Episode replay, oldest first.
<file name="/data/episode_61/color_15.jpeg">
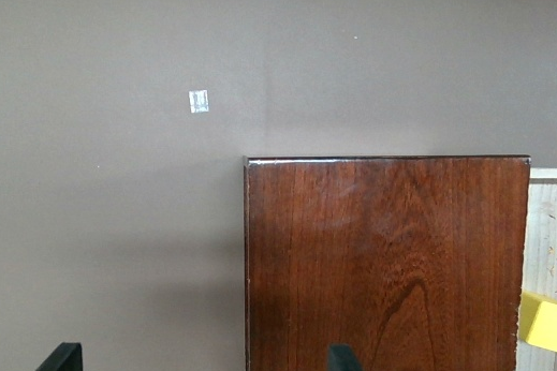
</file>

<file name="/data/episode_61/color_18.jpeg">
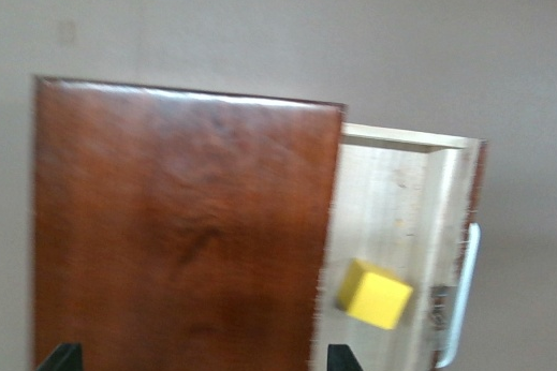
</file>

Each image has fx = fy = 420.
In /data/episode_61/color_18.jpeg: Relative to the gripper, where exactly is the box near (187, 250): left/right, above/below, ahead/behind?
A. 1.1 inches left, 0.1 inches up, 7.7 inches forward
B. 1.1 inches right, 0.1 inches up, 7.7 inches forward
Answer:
A
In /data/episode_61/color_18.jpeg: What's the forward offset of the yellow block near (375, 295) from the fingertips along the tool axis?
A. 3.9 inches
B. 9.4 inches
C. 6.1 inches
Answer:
B
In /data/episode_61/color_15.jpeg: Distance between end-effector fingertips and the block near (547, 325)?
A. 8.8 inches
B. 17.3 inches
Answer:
B
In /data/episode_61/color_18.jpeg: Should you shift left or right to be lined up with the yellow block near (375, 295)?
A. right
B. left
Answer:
A
